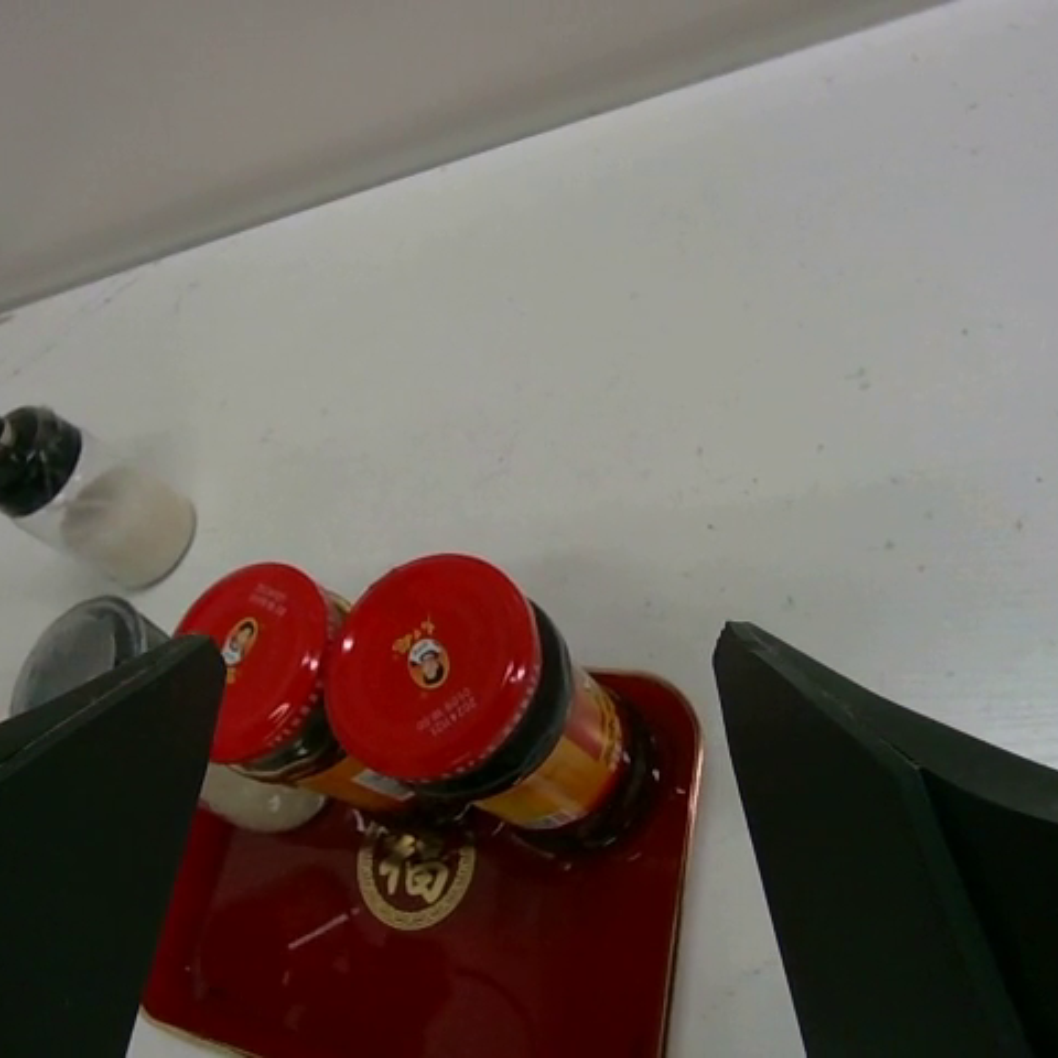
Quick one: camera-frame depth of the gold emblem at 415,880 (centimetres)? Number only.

35.7

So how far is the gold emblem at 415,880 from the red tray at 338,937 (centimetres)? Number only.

4.1

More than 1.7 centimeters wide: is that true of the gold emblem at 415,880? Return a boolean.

true

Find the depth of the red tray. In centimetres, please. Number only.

35.9

